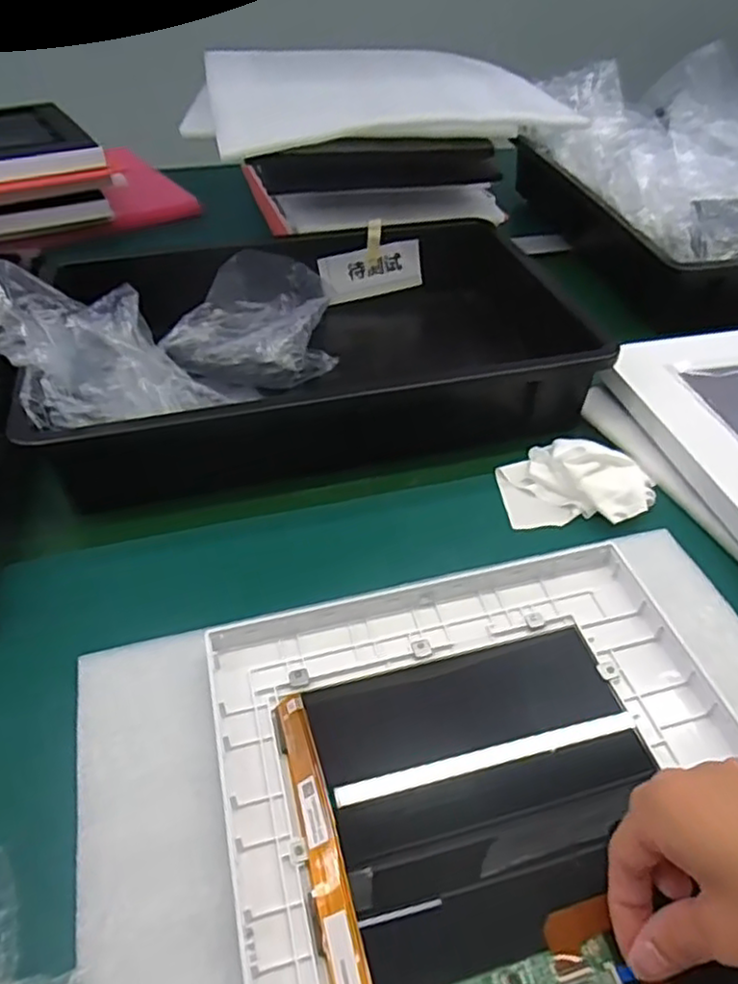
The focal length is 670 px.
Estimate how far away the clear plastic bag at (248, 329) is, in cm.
56.9
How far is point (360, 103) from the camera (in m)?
0.628
